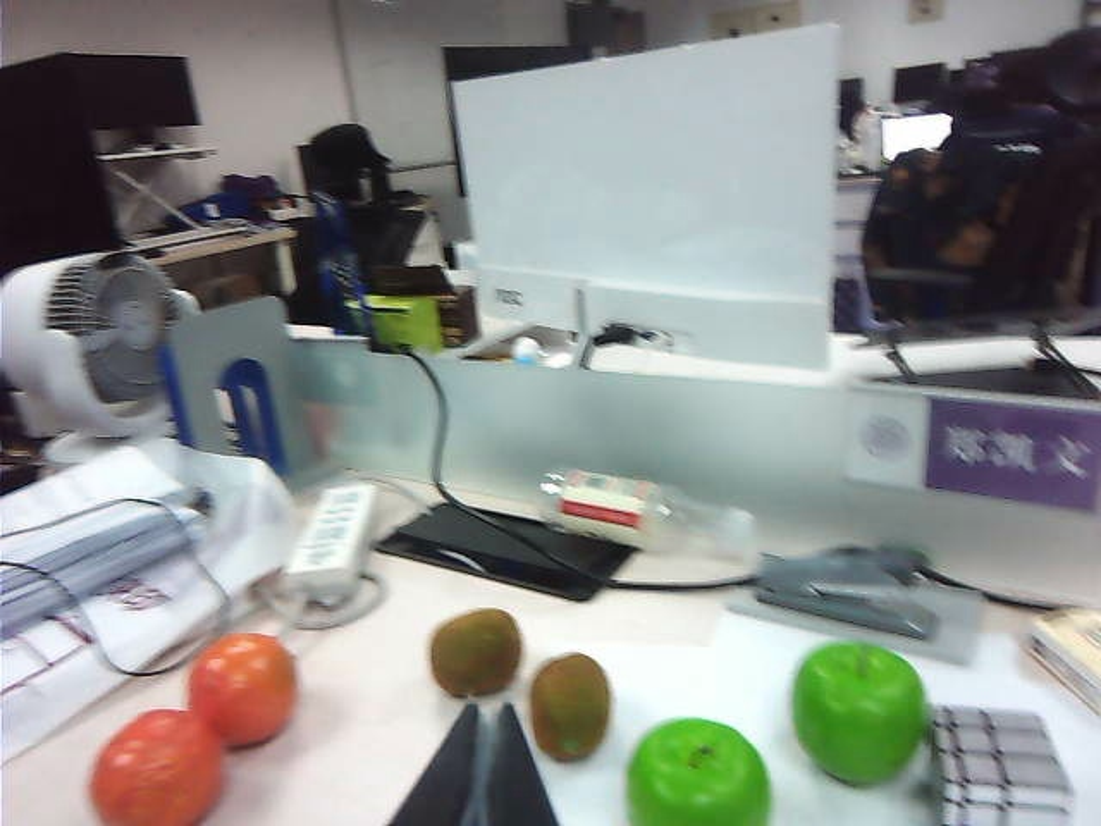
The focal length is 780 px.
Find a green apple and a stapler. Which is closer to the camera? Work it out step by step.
Green apple: pixel (697, 773), depth ≈ 40.9 cm
Stapler: pixel (854, 585), depth ≈ 61.0 cm
Comparison: 40.9 < 61.0
Closer to the camera: green apple
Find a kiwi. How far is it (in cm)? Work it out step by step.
Position in the image: (572, 696)
Endpoints: (530, 708), (609, 708)
Span in the image = 609 − 530 = 79 px
Real span ≈ 5.2 cm
Depth = focal length × real span / span in the image = 780 × 5.2 / 79 = 51.3 cm
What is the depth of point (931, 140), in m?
3.781
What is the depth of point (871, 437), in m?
0.644
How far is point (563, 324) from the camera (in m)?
1.016
